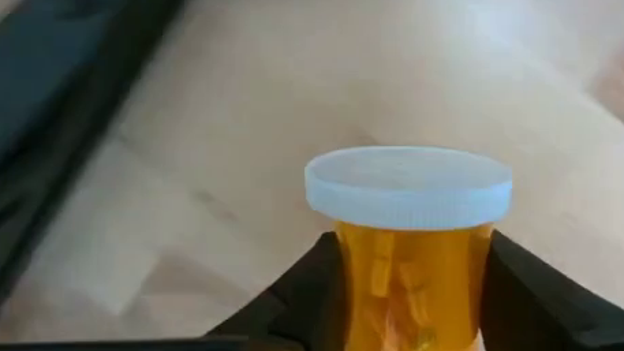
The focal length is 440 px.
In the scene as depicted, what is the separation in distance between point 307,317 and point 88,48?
0.286ft

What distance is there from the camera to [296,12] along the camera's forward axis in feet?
0.383

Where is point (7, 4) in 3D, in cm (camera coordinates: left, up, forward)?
(7.7, 4.3, 12.1)

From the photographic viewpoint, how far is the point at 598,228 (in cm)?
11.6

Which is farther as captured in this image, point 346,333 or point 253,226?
point 253,226

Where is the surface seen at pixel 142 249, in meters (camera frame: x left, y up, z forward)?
(0.050, -0.022, 0.137)

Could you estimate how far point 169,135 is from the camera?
0.422ft

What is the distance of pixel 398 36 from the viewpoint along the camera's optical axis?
11.4 cm

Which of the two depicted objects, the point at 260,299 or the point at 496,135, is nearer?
the point at 260,299

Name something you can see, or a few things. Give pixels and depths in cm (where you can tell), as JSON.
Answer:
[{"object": "orange medicine bottle", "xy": [403, 295], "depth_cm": 8.8}, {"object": "white cap", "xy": [408, 186]}]

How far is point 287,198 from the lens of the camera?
0.128m

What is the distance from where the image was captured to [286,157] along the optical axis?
125 mm

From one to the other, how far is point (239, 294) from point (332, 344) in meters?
0.061

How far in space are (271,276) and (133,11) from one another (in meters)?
0.079

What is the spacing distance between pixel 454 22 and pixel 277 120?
5.4 cm

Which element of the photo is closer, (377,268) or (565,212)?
(377,268)

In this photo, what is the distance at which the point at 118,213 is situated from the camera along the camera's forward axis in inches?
5.35

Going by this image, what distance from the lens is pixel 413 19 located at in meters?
0.113
